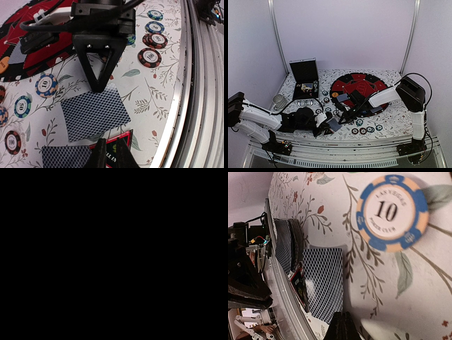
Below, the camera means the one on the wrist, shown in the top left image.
which way to nudge the arm for the grey-blue-backed playing card at 94,113, left or right Answer: left
remaining end effector advance to the grey-blue-backed playing card at 94,113? Answer: 6.1 centimetres
